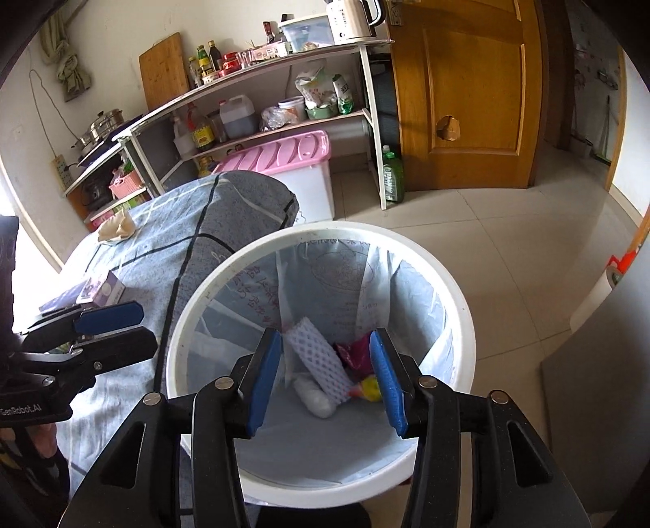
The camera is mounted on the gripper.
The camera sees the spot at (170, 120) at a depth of 1.006 meters.
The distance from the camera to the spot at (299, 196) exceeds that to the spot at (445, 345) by 0.794 meters.
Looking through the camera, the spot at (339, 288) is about 0.280 meters away.
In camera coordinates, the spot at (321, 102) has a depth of 0.939 meters.
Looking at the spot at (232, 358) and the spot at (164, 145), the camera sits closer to the spot at (232, 358).
